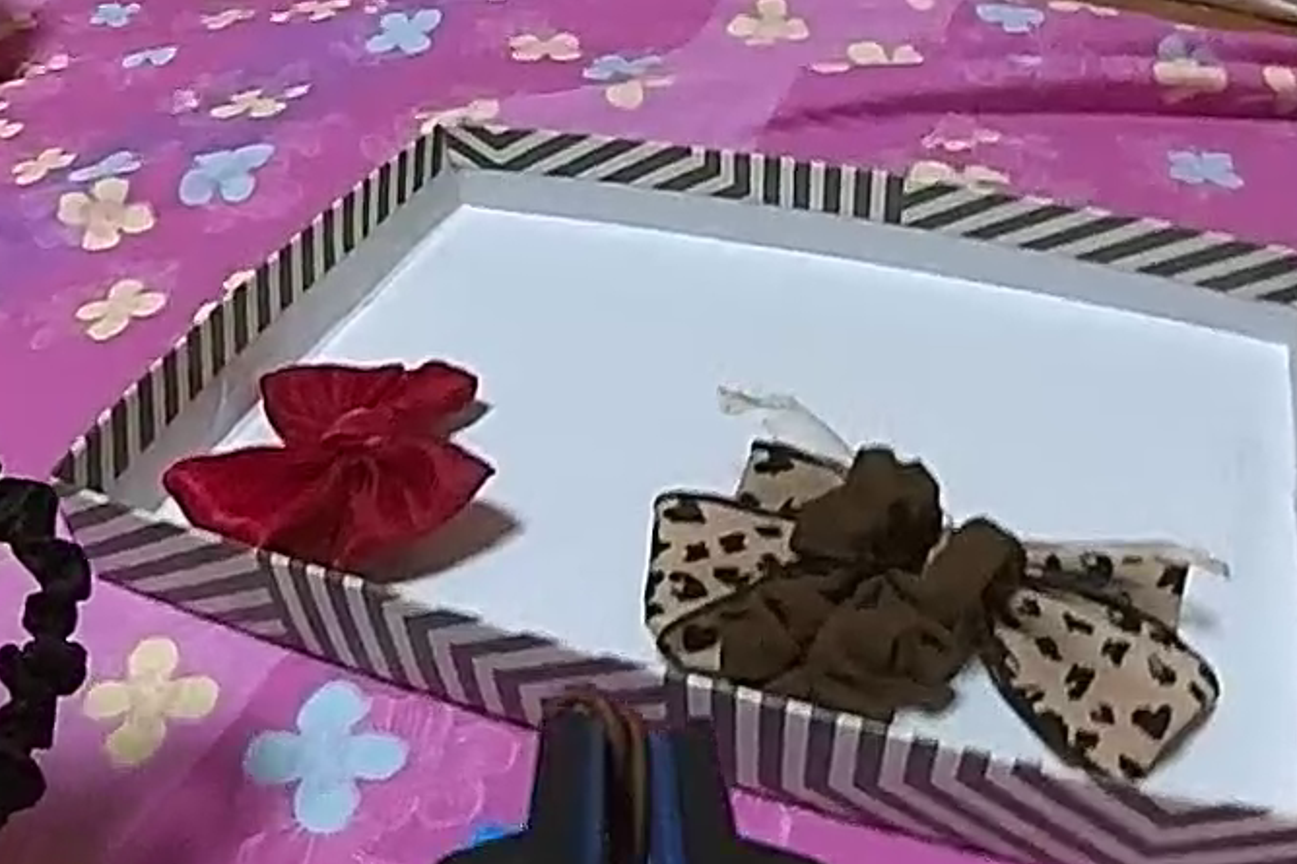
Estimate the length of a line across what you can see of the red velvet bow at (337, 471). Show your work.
Real size ≈ 8.6 cm
Edges: (163, 477), (488, 467)
Size in pixels = √((488 - 163)² + (477 - 467)²) = 325 px
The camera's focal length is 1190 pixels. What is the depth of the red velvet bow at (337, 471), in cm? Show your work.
Depth = focal length × real size / size in pixels = 1190 × 8.6 / 325 = 31.5 cm
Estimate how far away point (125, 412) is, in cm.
31.7
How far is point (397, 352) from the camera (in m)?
0.389
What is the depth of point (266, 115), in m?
0.571
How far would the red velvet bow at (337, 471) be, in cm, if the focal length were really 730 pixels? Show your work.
Depth = focal length × real size / size in pixels = 730 × 8.6 / 325 = 19.3 cm
